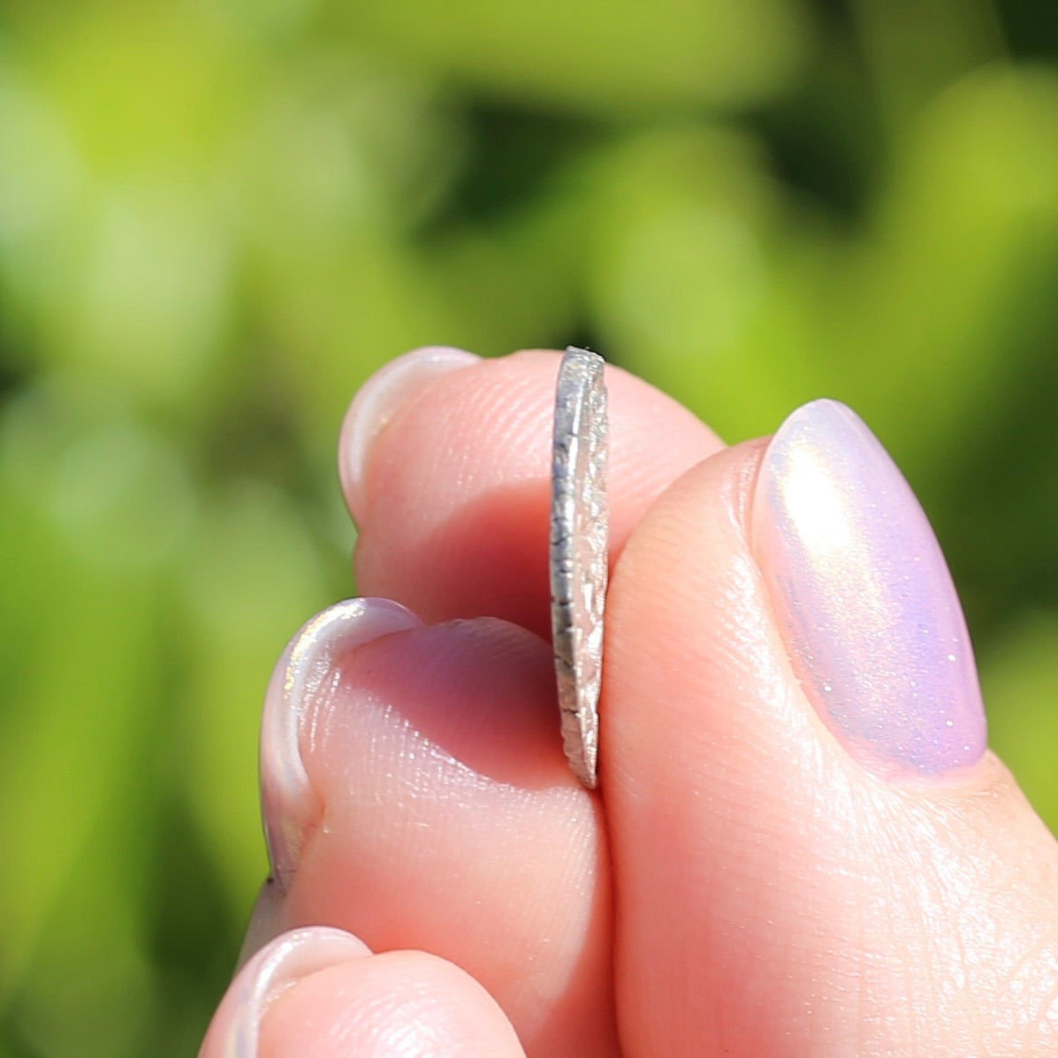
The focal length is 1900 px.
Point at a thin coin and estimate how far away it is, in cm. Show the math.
Position in the image: (580, 551)
Opposite edges: (580, 350), (580, 779)
Size in pixels = 779 − 350 = 429 px
Physical size ≈ 1.8 cm
Distance = focal length × physical size ÷ size in pixels = 1900 × 1.8 ÷ 429 = 8.0 cm
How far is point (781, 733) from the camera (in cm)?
8.2
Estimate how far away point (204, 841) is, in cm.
11.5
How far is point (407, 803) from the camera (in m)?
0.083
